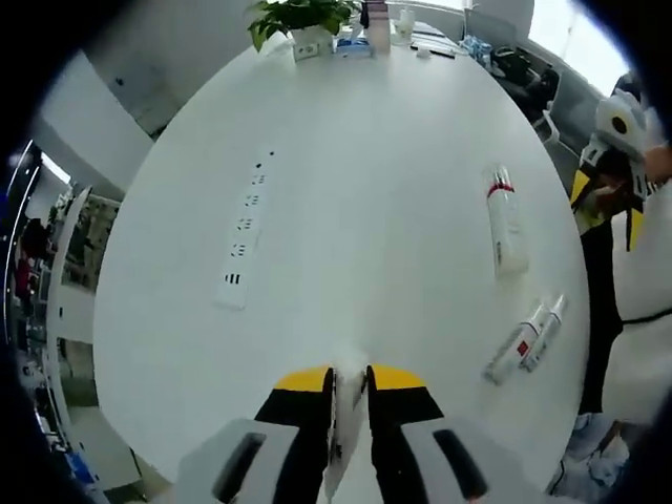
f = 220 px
Which is nearer in depth, the spot at pixel (260, 375) or the spot at pixel (489, 375)?
The spot at pixel (489, 375).
For this image, determine the depth of the spot at pixel (365, 259).
27 centimetres.
Find the distance between the spot at pixel (510, 342) and the camera.
20 centimetres.
Give me the range from the camera to the spot at pixel (475, 288).
24 centimetres.
From this vantage point, how far off is the spot at pixel (314, 359)?
24 centimetres.
Estimate the camera's range to the spot at pixel (515, 369).
20 centimetres.
Estimate the real-world distance between the spot at pixel (475, 288) and the spot at pixel (489, 375).
11 centimetres.
